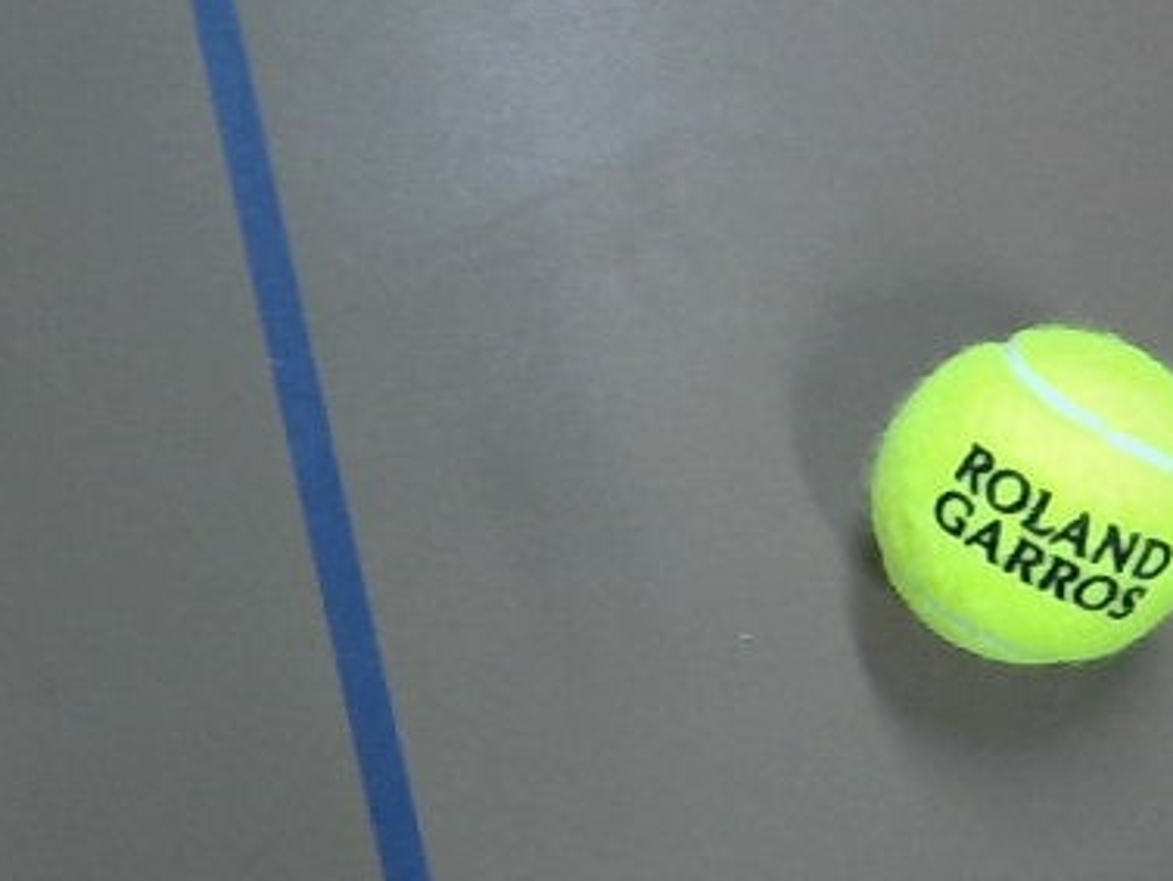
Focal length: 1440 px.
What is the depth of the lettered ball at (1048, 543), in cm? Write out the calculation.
Real size: about 6.6 cm
Edge pixels: (1048, 328), (1048, 661)
Size in the image = 661 - 328 = 333 px
Distance from the camera = focal length * real size / size in the image = 1440 * 6.6 / 333 = 28.5 cm
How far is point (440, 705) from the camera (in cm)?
32.6
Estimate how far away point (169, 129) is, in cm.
33.9
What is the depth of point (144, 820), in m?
0.322
